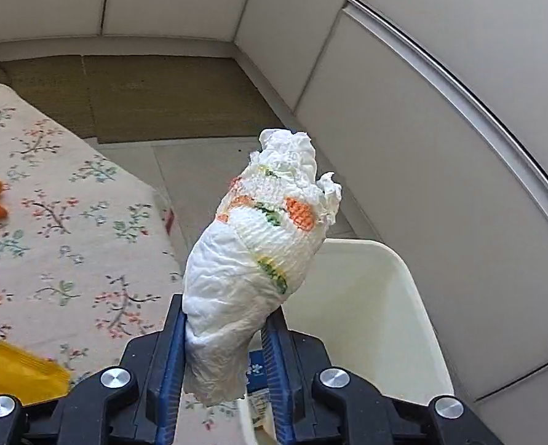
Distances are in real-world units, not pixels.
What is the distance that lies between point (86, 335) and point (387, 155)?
1.919ft

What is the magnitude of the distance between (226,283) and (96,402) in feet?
0.152

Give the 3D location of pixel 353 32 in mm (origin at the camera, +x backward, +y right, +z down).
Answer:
(-674, 167, -372)

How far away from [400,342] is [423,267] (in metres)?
0.266

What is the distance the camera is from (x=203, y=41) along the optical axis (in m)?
1.038

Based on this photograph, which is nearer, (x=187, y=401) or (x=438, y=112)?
(x=187, y=401)

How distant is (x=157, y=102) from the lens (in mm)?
884

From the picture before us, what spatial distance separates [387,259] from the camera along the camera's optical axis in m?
0.429

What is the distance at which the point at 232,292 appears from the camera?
0.098 meters

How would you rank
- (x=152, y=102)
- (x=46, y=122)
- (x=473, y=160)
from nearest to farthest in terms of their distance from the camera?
(x=46, y=122)
(x=473, y=160)
(x=152, y=102)

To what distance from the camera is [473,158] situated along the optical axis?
0.522 m

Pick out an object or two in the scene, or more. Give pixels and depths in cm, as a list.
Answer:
- crumpled paper towel [259, 262]: 9.8 cm

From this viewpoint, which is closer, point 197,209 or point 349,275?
point 349,275

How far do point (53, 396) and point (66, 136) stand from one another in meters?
0.290

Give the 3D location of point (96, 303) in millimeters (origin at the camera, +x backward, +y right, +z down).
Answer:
(-268, -136, 64)

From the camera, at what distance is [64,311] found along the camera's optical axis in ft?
0.827

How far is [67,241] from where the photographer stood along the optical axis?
29.0 centimetres

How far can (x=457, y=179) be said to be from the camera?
1.811 ft
